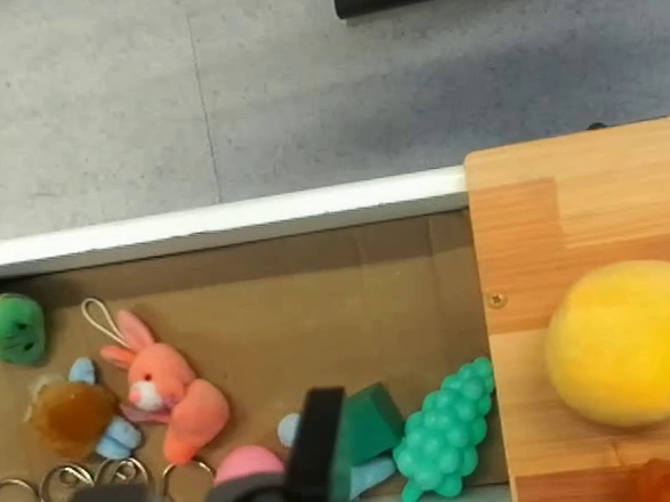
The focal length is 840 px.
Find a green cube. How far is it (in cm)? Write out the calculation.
Location: (369, 432)
Endpoints: (349, 396), (380, 454)
Span in the image = √((380 − 349)² + (454 − 396)²) = 66 px
Actual span ≈ 3.5 cm
Distance from the camera = focal length × actual span ÷ span in the image = 840 × 3.5 ÷ 66 = 44.5 cm
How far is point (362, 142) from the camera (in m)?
0.931
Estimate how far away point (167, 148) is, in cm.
97.1
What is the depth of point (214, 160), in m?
0.962
